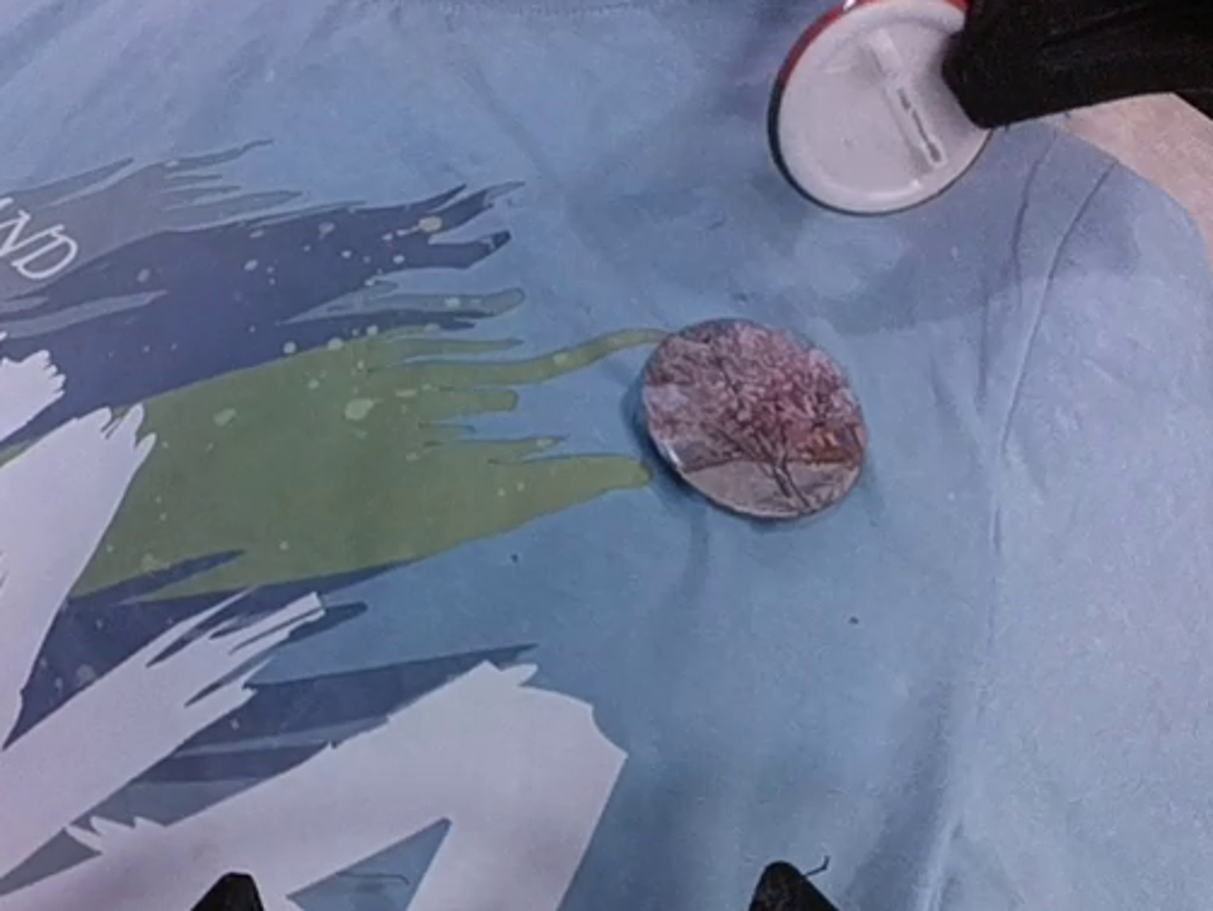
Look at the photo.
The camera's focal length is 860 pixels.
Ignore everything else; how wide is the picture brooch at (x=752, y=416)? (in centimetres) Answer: 4 centimetres
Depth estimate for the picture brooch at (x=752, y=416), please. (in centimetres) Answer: 15 centimetres
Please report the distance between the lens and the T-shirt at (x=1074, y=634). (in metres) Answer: 0.13 metres
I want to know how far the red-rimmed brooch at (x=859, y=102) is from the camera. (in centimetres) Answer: 12 centimetres
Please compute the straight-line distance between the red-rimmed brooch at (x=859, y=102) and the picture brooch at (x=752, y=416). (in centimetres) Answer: 6 centimetres
